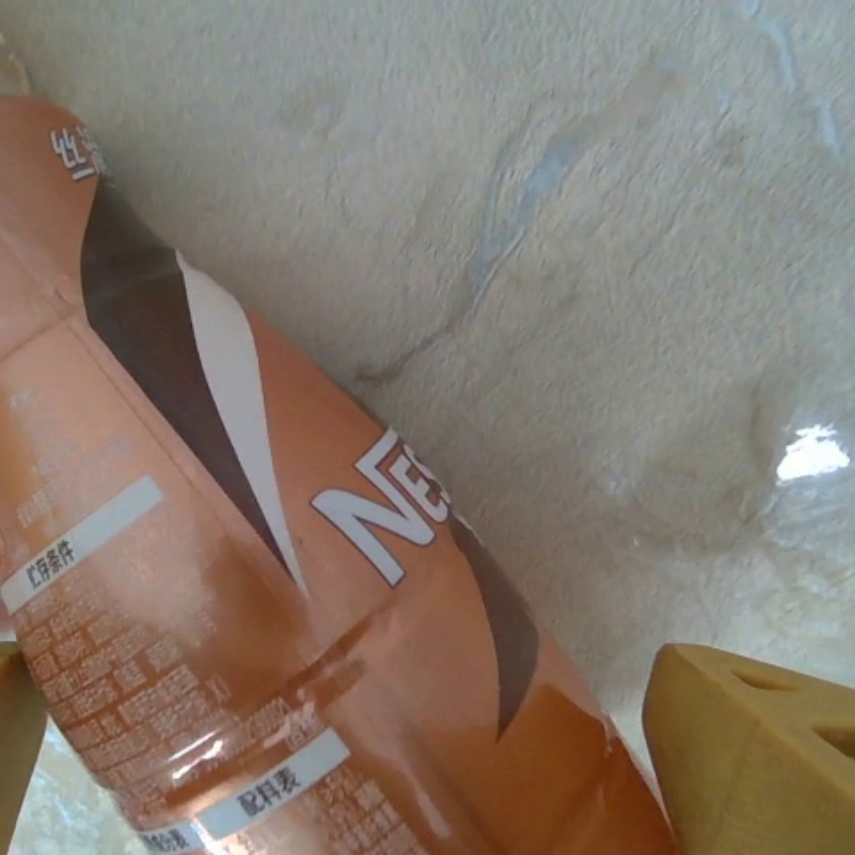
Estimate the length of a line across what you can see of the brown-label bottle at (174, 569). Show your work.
Physical size ≈ 4.7 cm
Edges: (33, 672), (378, 423)
Size in the image = √((378 − 33)² + (672 − 423)²) = 425 px
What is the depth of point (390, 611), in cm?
7.0
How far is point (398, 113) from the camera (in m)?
0.09
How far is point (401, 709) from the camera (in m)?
0.07
